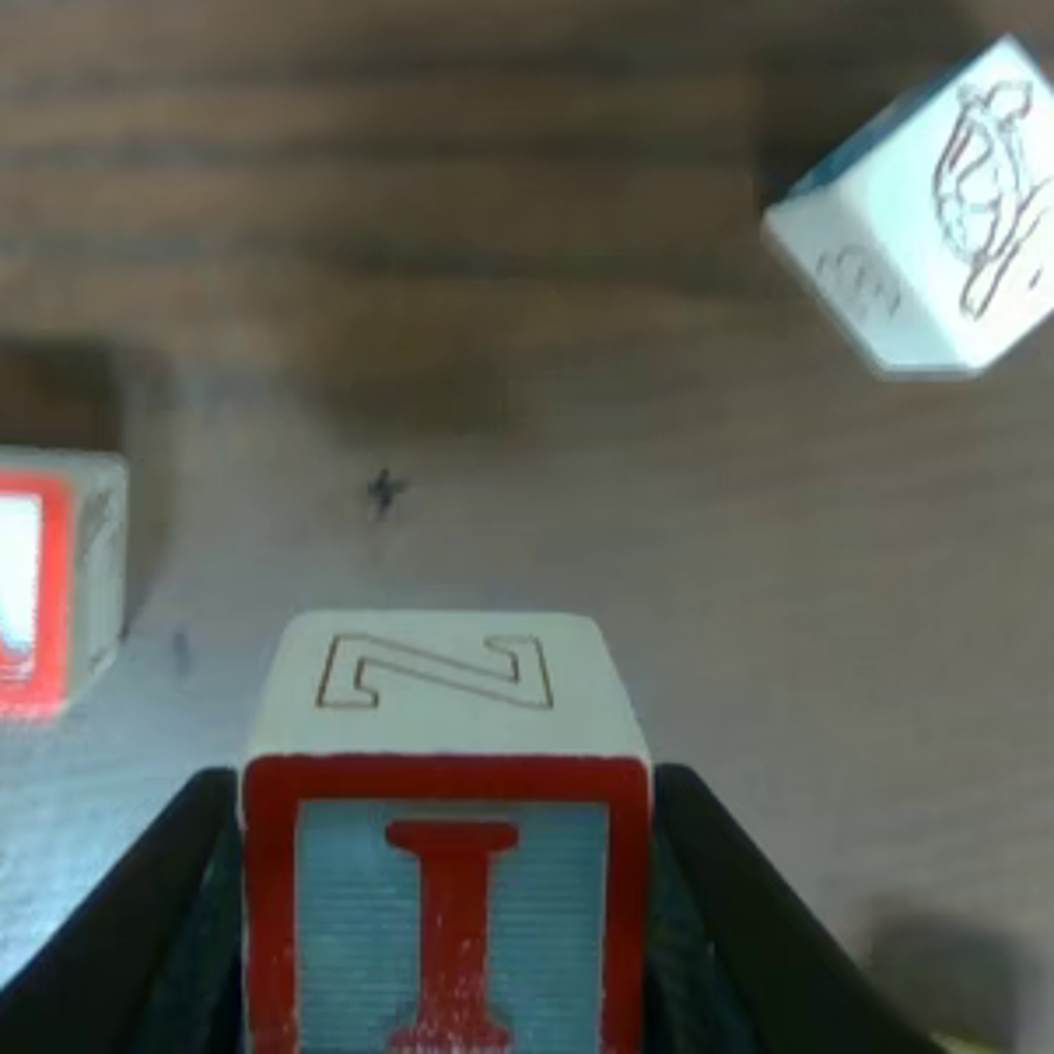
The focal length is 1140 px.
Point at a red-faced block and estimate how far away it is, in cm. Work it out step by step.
Pixel: (449, 758)
Endpoints: (246, 833), (646, 833)
Size in the image = 646 - 246 = 400 px
Actual size ≈ 2.9 cm
Depth = focal length * actual size / size in the image = 1140 * 2.9 / 400 = 8.3 cm
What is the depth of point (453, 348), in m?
0.168
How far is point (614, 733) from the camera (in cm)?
8.6
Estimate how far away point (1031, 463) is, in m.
0.173
